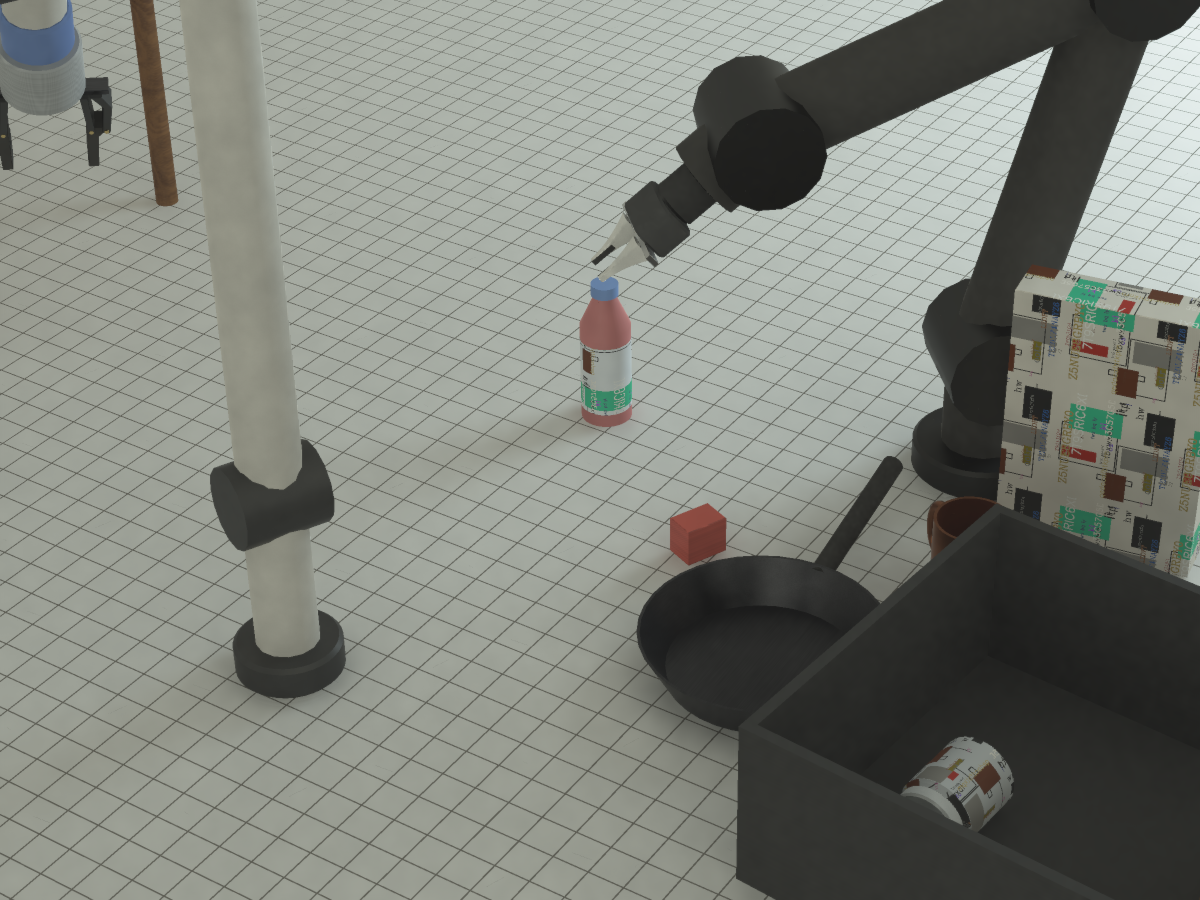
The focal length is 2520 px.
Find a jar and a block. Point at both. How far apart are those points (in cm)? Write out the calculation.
Jar: pixel (963, 783), depth: about 214.8 cm
Block: pixel (698, 534), depth: about 251.7 cm
Difference in the image plane: about 29.1 cm
Depth difference = 251.7 - 214.8 = 36.9 cm
Distance = sqrt(difference in the image plane^2 + depth difference^2) = sqrt(29.1^2 + 36.9^2) = 47.0 cm
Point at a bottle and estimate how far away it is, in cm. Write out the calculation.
Pixel: (605, 357)
Edge pixels: (580, 352), (630, 351)
Size in the image = sqrt((630 - 580)^2 + (352 - 351)^2) = 50 px
Actual size: about 5.4 cm
Depth = focal length * actual size / size in the image = 2520 * 5.4 / 50 = 272.2 cm
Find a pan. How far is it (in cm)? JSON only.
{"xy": [755, 619], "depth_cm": 245.1}
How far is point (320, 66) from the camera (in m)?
3.516
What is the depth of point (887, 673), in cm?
223.2
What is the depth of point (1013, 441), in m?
2.506
